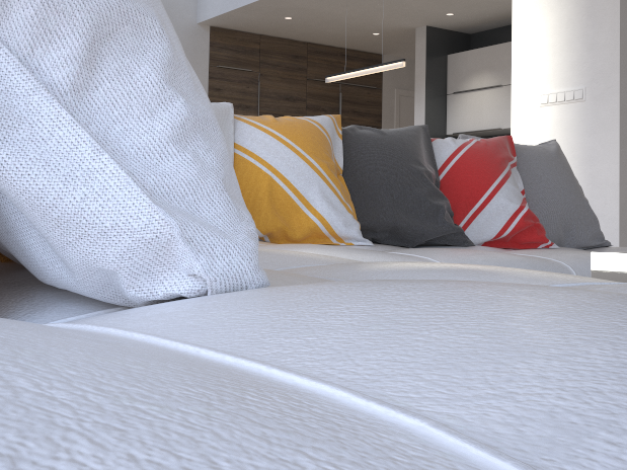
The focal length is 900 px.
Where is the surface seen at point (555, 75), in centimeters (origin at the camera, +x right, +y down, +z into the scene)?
(139, -92, 519)

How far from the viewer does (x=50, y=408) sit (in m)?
0.19

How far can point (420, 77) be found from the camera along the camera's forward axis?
8.75 meters

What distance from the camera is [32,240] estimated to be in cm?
60

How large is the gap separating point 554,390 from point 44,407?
0.15 m

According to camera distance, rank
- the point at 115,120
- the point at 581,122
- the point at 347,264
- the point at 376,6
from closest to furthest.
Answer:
the point at 115,120
the point at 347,264
the point at 581,122
the point at 376,6

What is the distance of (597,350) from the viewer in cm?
32

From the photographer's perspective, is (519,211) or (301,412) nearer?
(301,412)

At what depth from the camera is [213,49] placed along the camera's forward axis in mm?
8854

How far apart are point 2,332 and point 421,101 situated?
8632mm

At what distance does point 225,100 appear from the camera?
8.94m

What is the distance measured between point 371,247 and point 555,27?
10.6 feet

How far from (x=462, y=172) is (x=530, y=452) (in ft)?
9.02

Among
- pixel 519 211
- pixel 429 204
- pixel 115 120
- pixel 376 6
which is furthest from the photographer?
pixel 376 6

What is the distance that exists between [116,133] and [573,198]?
9.42ft

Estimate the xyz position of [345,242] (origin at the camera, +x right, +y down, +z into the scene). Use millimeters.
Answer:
(89, 20, 2492)

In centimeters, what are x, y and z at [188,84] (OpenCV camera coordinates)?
(-9, -11, 64)

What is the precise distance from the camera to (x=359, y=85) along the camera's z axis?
32.6ft

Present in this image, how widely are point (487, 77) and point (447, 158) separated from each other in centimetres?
573

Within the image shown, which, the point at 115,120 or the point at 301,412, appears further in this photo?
the point at 115,120

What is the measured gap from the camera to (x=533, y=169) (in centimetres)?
321

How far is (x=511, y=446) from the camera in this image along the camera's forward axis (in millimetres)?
229

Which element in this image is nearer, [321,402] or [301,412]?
[301,412]
